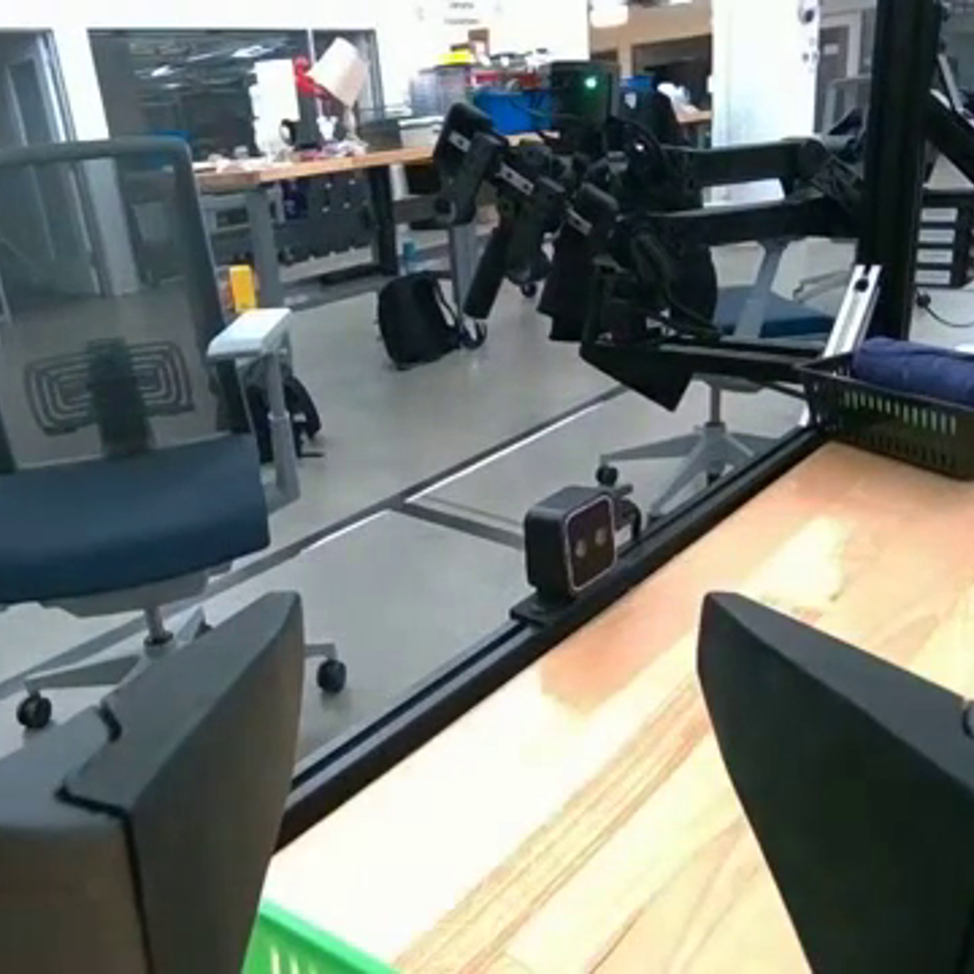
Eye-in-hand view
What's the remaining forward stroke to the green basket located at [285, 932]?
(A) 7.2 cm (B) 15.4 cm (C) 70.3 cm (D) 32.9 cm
A

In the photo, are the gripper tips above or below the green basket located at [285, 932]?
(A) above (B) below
A

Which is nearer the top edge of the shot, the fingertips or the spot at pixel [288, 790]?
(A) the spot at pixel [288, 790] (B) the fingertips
B

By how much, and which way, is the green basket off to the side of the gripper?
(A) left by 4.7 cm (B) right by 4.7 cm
A

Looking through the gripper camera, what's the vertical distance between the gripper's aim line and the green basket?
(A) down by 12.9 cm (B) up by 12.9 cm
A

